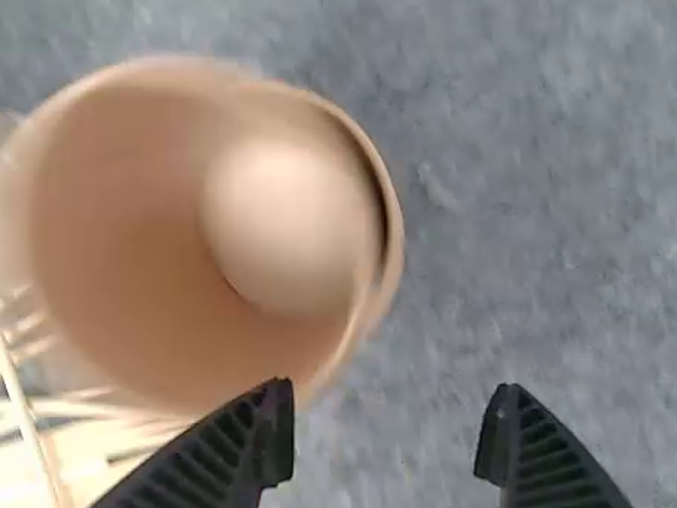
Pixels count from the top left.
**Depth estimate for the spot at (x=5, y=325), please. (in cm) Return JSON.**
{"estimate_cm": 30.9}

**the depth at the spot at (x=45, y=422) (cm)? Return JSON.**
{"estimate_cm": 29.6}

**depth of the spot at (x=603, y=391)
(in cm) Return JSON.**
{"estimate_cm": 25.7}

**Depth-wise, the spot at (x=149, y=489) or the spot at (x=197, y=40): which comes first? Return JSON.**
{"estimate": "spot at (x=149, y=489)"}

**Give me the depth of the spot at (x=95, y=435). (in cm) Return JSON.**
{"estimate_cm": 29.0}

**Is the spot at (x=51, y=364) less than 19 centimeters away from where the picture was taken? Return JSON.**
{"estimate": false}

